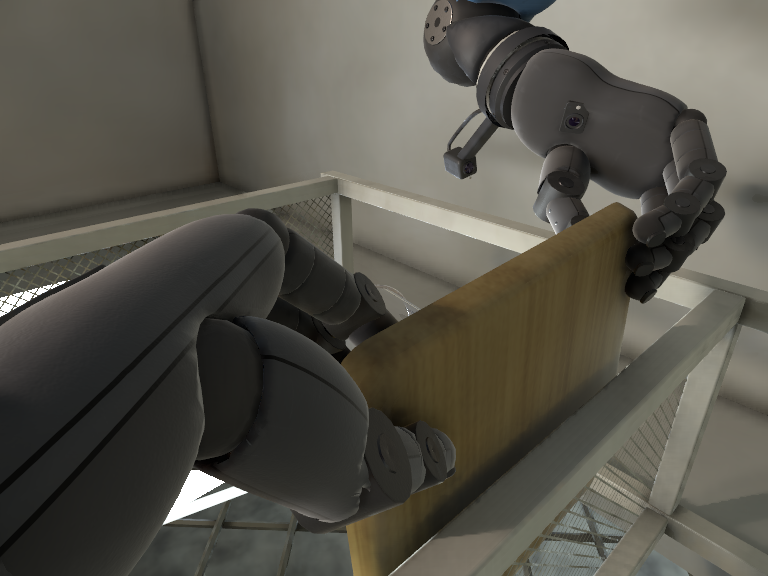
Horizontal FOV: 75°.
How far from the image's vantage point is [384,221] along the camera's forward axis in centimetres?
103.5

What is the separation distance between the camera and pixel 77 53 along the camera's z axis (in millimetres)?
1218

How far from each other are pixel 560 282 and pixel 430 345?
0.079m

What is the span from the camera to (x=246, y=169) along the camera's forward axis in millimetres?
1412

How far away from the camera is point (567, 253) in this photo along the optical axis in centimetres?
21.4

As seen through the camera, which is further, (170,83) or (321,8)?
(170,83)

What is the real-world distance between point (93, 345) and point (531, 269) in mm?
166

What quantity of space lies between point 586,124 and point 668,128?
0.151 ft

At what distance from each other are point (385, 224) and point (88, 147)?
839 mm

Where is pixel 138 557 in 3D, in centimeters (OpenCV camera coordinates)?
(-3.2, 3.6, 6.7)

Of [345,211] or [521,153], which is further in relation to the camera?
[521,153]

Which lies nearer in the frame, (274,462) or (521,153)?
(274,462)

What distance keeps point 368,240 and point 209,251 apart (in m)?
0.999

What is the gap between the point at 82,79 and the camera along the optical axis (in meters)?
1.241

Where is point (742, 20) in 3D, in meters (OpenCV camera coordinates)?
(0.366, -0.273, 0.516)

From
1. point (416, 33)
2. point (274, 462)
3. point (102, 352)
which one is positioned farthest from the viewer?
point (416, 33)

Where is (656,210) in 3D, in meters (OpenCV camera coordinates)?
(0.128, -0.036, 0.237)

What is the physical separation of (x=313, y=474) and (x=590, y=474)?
0.174m

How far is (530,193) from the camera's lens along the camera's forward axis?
76.1cm

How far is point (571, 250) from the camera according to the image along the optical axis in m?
0.216

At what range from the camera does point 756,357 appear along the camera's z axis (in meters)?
0.600

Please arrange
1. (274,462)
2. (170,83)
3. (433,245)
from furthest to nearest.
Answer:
1. (170,83)
2. (433,245)
3. (274,462)

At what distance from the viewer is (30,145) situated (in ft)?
3.983
